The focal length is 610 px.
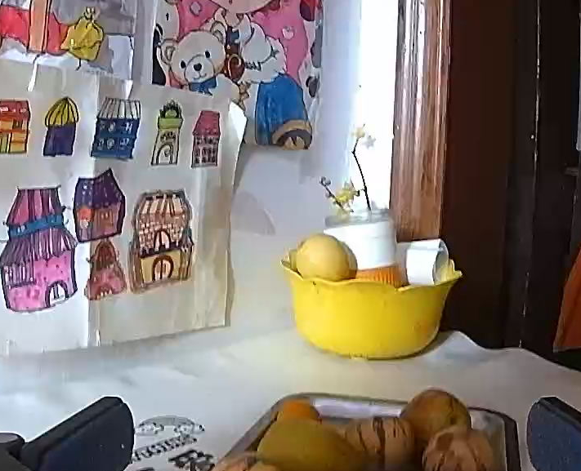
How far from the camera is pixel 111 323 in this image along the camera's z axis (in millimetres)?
569

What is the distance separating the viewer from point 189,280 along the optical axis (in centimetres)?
65.1

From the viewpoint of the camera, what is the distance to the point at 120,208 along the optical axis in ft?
1.893

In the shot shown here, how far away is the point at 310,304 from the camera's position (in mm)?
668

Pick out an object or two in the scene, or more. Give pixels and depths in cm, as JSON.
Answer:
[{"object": "yellow fruit", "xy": [323, 255], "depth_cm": 63.4}, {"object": "yellow-green pear", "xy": [311, 456], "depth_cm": 35.2}, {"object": "yellow bowl", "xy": [364, 317], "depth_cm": 64.3}]

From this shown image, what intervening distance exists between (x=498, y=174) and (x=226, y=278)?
494mm

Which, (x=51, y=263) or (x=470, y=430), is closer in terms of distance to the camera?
(x=470, y=430)

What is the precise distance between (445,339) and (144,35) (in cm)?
48.8

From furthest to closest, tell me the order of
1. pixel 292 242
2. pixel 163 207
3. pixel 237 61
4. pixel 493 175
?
pixel 493 175 > pixel 292 242 > pixel 237 61 > pixel 163 207

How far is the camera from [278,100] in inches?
29.43

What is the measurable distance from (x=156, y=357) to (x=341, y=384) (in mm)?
193

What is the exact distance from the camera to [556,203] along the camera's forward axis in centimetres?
99.6

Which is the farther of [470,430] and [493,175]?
[493,175]

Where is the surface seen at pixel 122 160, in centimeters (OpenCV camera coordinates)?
(-16.4, -7.3, 57.5)

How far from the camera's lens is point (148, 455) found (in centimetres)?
41.2

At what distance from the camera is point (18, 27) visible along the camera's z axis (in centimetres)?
47.7

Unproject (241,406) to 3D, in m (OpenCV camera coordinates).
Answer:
(-0.044, 0.148, 0.517)

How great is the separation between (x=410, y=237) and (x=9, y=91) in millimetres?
529
